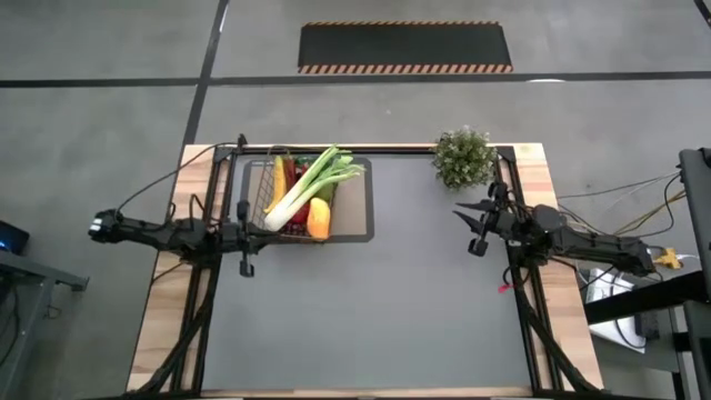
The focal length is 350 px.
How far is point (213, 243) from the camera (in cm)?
85.2
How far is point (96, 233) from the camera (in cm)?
88.5
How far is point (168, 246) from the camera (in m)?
0.850
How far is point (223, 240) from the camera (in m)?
0.852
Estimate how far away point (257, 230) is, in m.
0.877
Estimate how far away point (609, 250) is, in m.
0.844
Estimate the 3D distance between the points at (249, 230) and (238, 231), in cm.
6.4
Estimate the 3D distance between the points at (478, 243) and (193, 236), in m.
0.658
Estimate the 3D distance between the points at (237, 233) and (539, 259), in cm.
75.8
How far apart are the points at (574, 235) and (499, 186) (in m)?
0.218
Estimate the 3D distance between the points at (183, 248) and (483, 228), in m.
0.724
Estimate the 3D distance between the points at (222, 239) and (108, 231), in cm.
30.2
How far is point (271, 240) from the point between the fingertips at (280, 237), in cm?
2.4
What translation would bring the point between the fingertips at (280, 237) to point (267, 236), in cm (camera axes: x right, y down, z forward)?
-3.1, -0.4, -1.2
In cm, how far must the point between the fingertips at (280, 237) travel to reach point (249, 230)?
7.8
